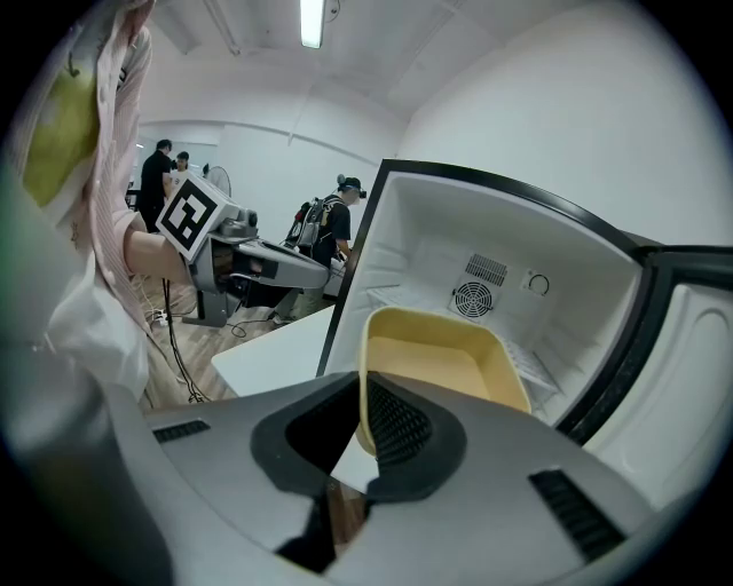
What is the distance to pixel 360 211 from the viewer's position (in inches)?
88.60

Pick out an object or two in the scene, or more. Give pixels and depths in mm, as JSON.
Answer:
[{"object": "tray", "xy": [441, 357], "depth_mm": 160}]

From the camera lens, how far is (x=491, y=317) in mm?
336

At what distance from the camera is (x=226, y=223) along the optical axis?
14.4 centimetres

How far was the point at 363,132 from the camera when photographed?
1.892m

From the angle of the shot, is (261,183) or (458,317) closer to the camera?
(458,317)

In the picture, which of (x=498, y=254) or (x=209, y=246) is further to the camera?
(x=498, y=254)

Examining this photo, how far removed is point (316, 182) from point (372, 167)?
80.3 cm

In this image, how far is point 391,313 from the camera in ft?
0.469

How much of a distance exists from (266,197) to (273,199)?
0.096 metres

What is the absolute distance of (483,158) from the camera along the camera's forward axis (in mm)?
725

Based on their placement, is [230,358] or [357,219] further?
[357,219]

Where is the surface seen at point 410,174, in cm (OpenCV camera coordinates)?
(6.3, -16.7, 21.8)

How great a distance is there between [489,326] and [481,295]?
74 mm

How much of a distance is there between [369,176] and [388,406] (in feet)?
8.639

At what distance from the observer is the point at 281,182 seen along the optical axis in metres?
1.872

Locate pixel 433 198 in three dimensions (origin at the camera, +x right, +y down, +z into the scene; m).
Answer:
(0.106, -0.147, 0.248)

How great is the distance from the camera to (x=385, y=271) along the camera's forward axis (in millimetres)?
342
